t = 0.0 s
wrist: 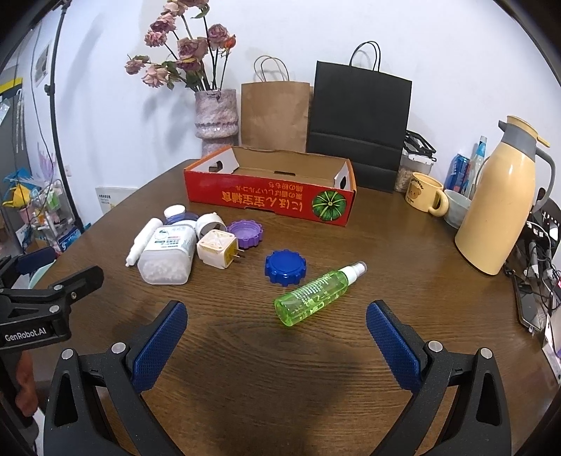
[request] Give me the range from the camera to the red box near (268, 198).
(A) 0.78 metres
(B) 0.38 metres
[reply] B
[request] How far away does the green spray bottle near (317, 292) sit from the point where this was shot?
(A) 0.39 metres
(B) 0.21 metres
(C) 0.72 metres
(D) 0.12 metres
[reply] B
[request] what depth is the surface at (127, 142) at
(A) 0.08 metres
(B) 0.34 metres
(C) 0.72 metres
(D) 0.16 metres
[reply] C
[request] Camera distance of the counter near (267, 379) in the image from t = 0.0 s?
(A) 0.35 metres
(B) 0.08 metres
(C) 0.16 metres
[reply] C
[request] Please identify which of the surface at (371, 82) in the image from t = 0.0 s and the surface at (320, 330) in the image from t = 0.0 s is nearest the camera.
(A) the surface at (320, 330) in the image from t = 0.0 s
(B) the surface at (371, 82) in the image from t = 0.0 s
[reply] A
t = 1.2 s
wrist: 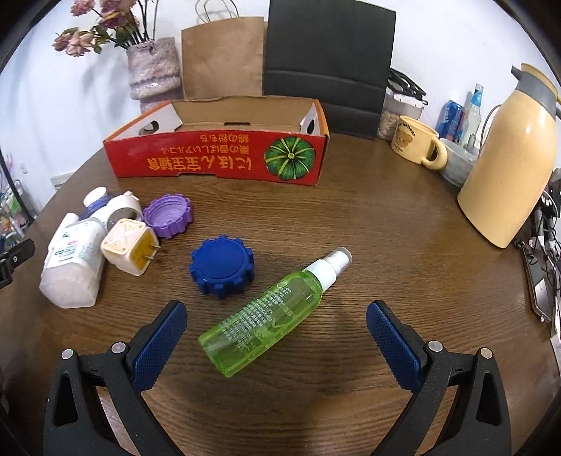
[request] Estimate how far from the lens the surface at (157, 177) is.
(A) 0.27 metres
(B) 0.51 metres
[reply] A
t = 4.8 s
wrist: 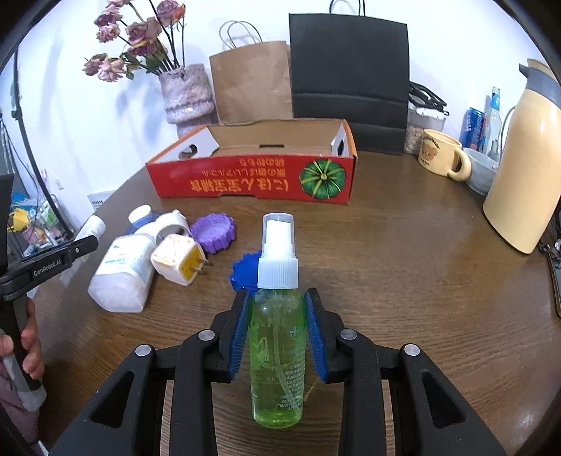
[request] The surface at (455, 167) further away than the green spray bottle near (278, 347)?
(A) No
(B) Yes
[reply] B
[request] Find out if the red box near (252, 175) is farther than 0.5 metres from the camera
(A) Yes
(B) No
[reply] B
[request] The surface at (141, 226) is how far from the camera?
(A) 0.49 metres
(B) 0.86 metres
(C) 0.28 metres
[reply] C
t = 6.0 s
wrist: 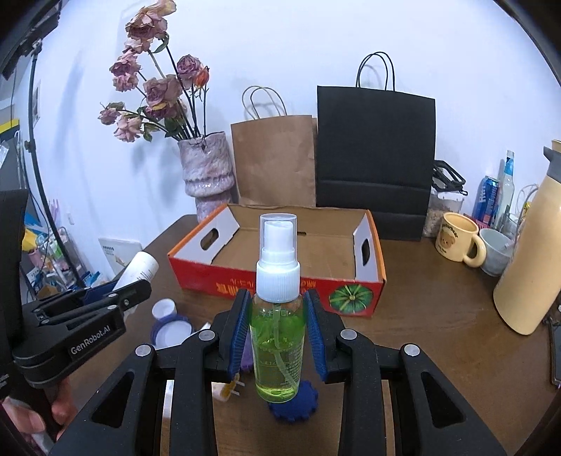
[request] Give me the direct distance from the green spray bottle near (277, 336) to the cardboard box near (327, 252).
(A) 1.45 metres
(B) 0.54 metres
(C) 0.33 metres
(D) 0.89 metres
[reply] C
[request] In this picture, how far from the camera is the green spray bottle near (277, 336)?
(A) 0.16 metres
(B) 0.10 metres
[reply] B
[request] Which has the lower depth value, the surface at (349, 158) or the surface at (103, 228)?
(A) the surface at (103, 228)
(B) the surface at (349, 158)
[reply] B
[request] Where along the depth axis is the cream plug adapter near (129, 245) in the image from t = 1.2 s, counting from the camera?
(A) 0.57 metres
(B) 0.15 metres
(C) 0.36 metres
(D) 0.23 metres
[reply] B
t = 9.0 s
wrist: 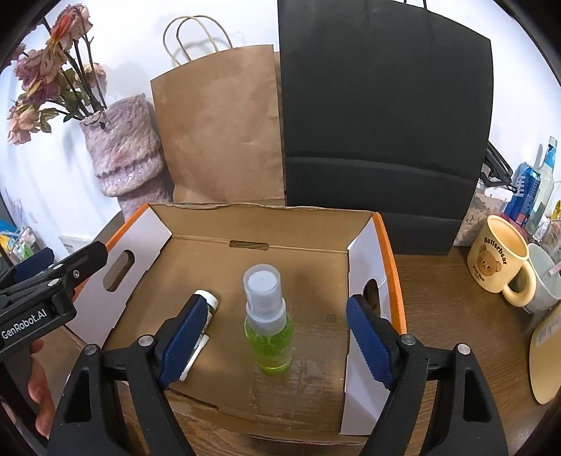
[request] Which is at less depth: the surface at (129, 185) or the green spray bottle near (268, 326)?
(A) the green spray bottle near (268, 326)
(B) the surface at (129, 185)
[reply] A
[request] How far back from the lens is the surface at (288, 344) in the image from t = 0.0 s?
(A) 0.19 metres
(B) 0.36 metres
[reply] A
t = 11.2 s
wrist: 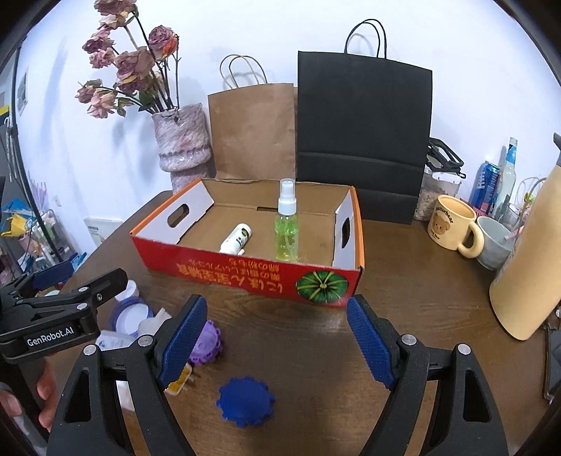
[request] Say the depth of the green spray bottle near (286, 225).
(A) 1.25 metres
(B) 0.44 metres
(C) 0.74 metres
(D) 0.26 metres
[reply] D
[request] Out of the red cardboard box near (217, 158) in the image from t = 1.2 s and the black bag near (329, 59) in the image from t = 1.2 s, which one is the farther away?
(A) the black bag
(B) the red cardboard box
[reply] A
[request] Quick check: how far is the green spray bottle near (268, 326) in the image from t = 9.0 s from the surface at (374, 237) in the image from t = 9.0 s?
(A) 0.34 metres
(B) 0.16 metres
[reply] B
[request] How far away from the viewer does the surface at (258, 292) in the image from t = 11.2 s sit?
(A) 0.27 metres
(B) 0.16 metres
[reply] A
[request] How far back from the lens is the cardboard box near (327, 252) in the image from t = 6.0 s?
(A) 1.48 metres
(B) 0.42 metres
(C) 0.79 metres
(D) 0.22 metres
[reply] B
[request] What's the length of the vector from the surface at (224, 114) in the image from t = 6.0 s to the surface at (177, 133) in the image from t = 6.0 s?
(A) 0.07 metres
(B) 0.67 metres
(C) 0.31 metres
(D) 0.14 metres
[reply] D
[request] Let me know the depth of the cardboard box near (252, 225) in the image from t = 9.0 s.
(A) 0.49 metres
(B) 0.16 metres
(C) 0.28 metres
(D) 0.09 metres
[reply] C
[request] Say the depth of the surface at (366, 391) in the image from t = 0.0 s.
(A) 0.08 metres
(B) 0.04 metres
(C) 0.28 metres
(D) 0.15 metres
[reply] D
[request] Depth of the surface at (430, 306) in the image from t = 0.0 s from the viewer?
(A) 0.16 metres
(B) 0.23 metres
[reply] B
